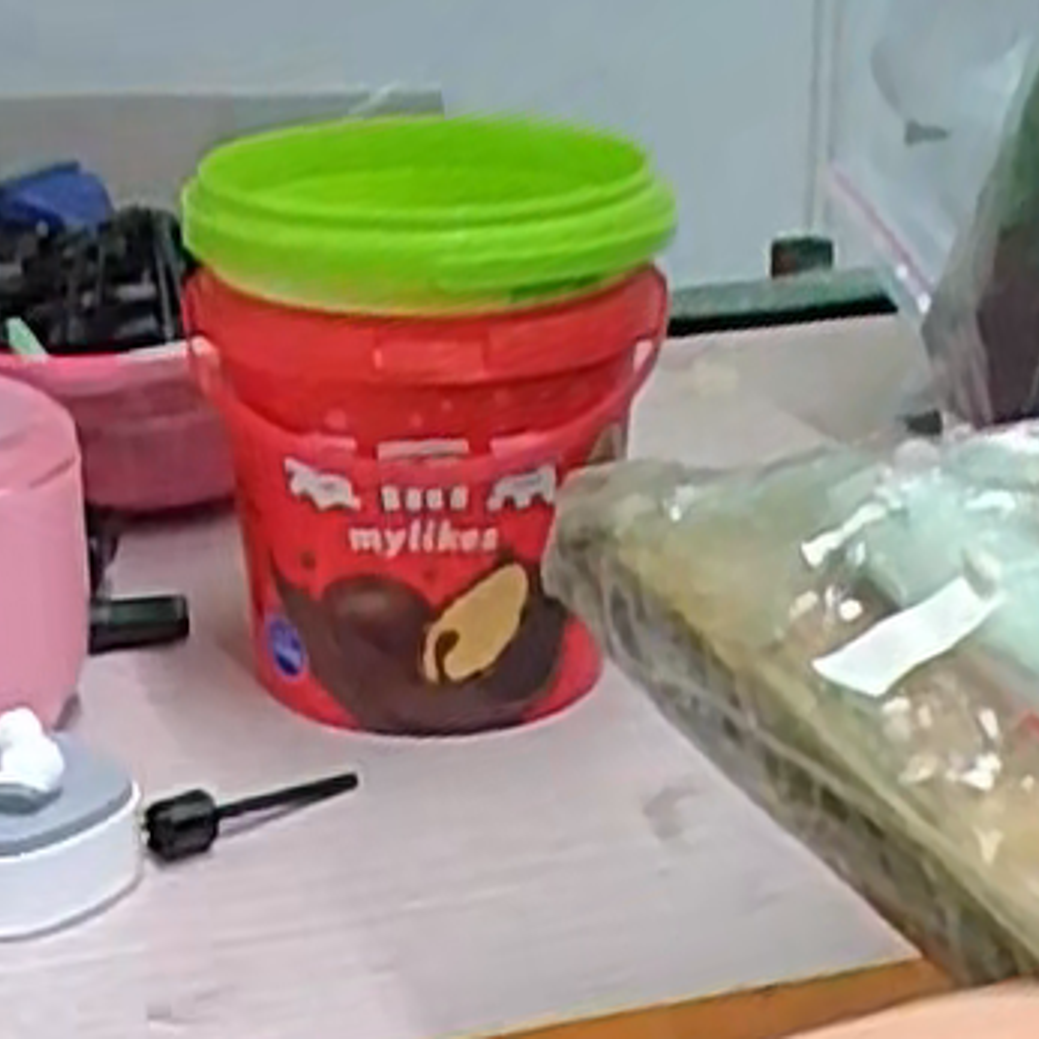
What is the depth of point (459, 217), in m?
0.55
